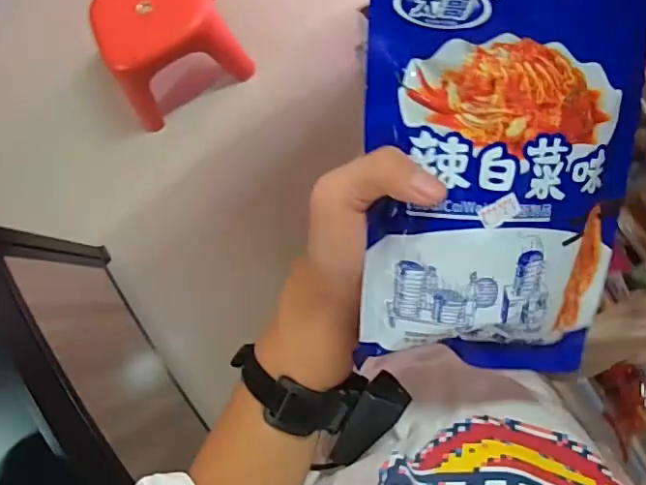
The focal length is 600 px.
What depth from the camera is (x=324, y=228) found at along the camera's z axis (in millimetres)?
306

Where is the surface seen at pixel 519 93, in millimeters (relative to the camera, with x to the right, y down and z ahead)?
(98, -77, 284)

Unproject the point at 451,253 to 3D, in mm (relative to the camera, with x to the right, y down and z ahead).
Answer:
(67, 6, 306)

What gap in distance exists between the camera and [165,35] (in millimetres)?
1376

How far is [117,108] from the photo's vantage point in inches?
68.53

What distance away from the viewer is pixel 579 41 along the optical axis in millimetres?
284

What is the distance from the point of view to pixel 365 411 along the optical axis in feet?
1.214

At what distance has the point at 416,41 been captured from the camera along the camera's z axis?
0.927 feet

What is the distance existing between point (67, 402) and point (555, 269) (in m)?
0.907

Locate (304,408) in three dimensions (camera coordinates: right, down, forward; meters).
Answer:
(-0.013, 0.103, 0.363)

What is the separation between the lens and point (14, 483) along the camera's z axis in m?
0.873

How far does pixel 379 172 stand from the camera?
0.929 feet

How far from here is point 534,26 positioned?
0.916 feet
